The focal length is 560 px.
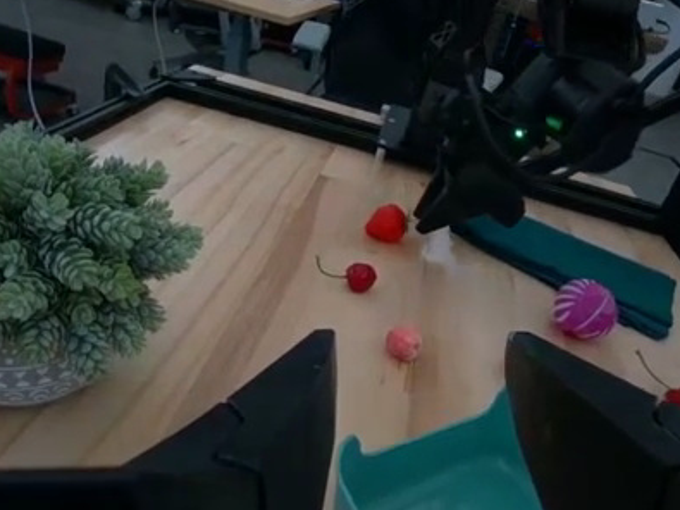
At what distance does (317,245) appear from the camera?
0.53 metres

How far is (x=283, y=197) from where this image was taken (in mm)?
603

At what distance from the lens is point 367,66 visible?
2140 mm

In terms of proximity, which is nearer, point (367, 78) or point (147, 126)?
point (147, 126)

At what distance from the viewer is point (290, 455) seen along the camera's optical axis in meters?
0.07

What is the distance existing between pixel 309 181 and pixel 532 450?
1.902ft

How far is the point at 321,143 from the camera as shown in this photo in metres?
0.77

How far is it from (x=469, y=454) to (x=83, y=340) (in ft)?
0.73

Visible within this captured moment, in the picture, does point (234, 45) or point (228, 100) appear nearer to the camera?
point (228, 100)

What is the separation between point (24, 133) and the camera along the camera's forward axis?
0.28 meters

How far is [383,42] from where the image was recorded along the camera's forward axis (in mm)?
2089

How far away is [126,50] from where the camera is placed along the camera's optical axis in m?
3.61

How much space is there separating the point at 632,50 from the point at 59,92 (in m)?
2.92

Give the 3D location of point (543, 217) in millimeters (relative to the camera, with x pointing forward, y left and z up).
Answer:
(719, -267, 49)

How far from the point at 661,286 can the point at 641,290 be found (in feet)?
0.12

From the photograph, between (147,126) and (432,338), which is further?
(147,126)

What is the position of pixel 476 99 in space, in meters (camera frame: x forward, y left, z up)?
(0.478, -0.118, 0.135)
